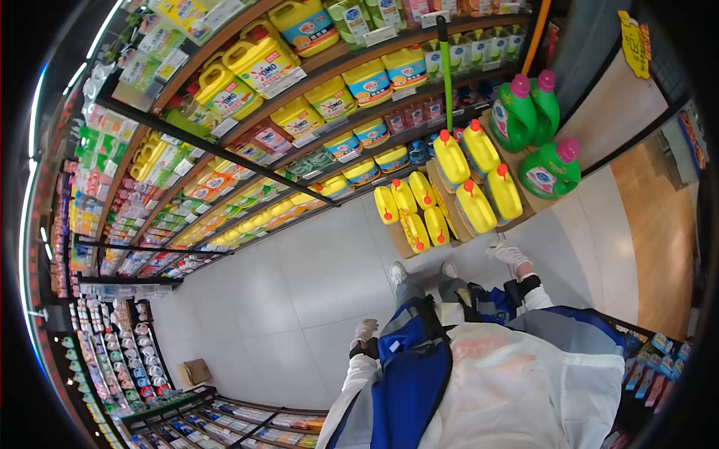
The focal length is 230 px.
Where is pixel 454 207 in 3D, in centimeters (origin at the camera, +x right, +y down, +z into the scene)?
(37.5, -5.7, 91.1)

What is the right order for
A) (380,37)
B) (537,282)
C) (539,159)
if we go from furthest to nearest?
(539,159), (380,37), (537,282)

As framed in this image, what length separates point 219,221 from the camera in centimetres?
135.1

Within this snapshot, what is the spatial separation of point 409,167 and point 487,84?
0.75m

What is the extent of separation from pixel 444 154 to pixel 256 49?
657mm

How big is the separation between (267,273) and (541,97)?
2128 millimetres

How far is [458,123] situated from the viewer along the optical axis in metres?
1.16

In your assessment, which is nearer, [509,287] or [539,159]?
[509,287]

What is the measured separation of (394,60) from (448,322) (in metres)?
0.80

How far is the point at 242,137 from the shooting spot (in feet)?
2.47

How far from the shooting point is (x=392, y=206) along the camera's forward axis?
3.452 ft

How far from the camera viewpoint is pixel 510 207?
2.043 ft

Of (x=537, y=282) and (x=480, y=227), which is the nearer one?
(x=537, y=282)

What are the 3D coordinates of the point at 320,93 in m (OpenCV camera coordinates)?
(-0.151, -0.437, 0.690)

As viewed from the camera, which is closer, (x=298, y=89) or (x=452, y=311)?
(x=452, y=311)

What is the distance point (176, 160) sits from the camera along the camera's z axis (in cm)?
64.1

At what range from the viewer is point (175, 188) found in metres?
0.79

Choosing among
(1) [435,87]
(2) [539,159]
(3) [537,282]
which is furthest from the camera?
(1) [435,87]

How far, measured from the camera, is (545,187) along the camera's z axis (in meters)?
0.64

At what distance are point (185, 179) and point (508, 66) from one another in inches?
60.16

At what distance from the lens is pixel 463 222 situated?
2.844 ft

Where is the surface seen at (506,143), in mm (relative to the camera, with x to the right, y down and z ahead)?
(563, -307, 750)

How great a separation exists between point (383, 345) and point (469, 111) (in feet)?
3.77
